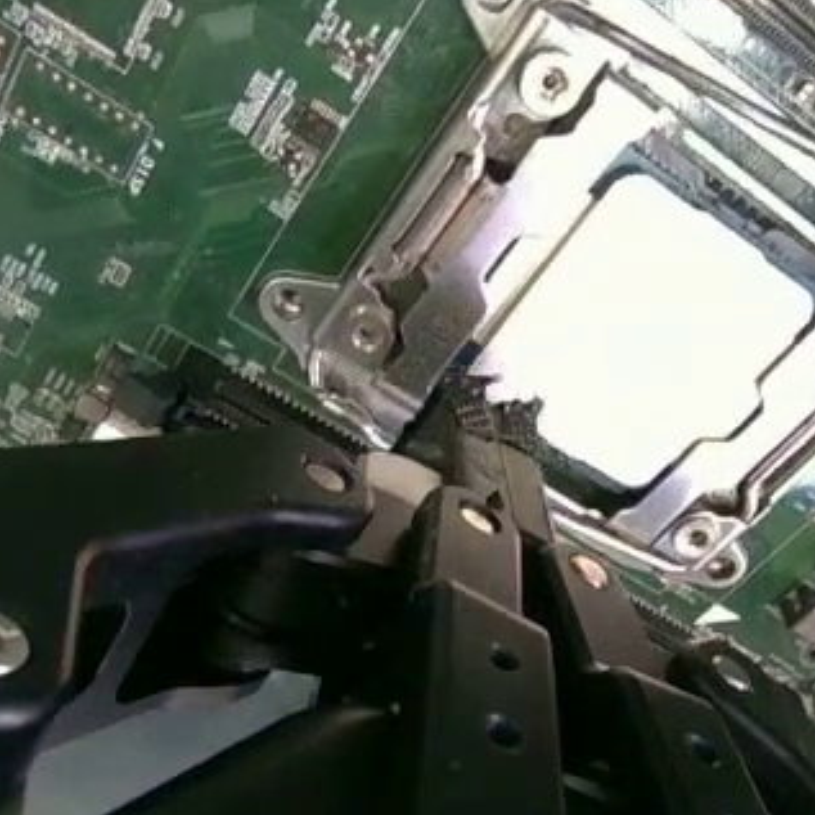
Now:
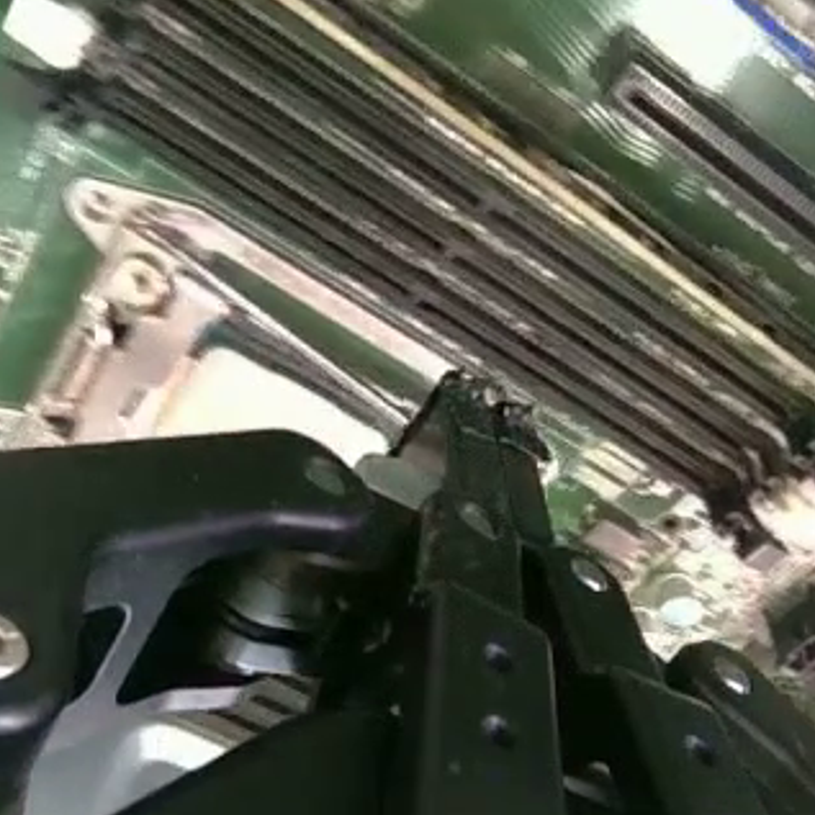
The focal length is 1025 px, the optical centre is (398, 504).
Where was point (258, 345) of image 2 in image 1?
[682, 177]
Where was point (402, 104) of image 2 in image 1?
out of view
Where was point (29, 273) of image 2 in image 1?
[379, 89]
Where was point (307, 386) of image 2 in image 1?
[734, 231]
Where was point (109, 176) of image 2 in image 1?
out of view
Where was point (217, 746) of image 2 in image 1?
hidden
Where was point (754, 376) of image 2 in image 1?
out of view
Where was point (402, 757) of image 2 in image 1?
on the gripper
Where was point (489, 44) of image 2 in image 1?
out of view
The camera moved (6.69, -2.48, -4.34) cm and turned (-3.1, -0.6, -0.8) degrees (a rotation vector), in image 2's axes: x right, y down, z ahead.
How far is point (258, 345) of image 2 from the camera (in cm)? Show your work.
In image 1: (682, 177)
Lens distortion: small
Corrected for the turn = (682, 177) rotated by (3.1, 0.6, 0.8) degrees = (704, 118)
Shift in x = 704 - 258 = 446 px
Pixels from centre = 704 - 398 = 306 px
Depth = (focal length * move right - pixels from centre * move ahead) / shift = (1025 * 6.69 - 306 * (-4.34)) / 446 = (6857.25 - (-1328.04)) / 446 = 8185.29 / 446 = 18.4 cm
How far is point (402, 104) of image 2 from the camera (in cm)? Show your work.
In image 1: out of view, so can't triangulate
Depth by eye ≈ 15.8 cm
